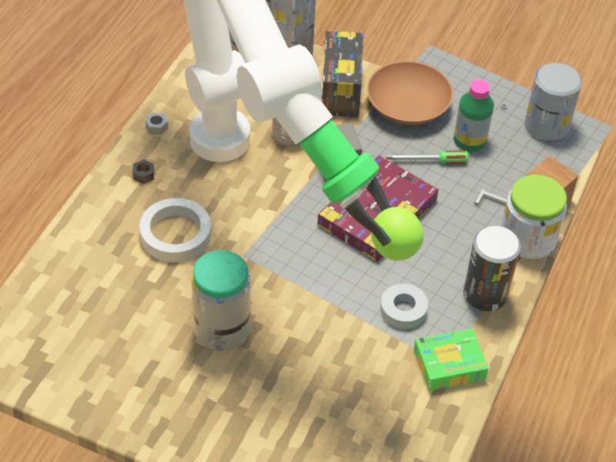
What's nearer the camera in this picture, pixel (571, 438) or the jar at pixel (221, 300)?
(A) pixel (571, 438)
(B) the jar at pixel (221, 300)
(B)
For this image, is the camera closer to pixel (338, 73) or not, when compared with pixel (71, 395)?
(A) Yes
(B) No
(B)
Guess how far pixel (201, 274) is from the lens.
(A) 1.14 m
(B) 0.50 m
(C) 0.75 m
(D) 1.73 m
(D)
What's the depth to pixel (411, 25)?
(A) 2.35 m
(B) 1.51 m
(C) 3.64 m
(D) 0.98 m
(C)
